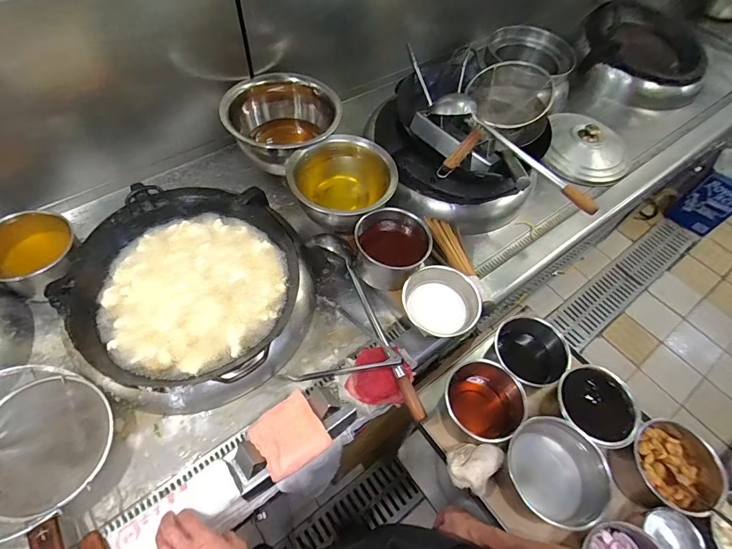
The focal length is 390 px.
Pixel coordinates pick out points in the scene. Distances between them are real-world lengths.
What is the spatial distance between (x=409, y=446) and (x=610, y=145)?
1179 millimetres

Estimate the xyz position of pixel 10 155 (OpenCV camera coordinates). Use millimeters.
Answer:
(-921, -307, 1003)

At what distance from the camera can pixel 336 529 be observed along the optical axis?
1.312 m

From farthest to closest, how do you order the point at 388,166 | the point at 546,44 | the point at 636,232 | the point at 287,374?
the point at 636,232 > the point at 546,44 > the point at 388,166 > the point at 287,374

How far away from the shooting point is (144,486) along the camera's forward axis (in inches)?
29.25

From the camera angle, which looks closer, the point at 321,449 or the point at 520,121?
the point at 321,449

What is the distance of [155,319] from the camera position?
755 millimetres

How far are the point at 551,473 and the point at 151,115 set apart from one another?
1.339m

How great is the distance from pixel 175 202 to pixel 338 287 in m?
0.431

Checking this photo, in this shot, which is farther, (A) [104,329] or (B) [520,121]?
(B) [520,121]

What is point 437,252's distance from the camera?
3.214ft

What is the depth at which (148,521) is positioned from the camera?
25.07 inches

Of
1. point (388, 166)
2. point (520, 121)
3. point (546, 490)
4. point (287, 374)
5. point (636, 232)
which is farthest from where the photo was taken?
point (636, 232)

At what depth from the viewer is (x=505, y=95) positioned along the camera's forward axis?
113.0 cm

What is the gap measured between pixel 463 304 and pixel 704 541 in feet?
1.826

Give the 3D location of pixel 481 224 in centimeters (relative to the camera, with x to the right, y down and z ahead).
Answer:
(34.0, -14.6, 113.8)

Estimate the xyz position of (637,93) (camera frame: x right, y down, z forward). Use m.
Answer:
(1.082, -0.720, 1.543)

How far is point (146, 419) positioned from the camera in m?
0.800

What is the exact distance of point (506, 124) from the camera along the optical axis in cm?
111.8

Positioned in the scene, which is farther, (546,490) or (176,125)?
(176,125)

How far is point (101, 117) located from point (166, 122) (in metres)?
0.160

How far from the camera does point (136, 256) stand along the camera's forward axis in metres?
0.835

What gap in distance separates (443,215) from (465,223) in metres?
0.073
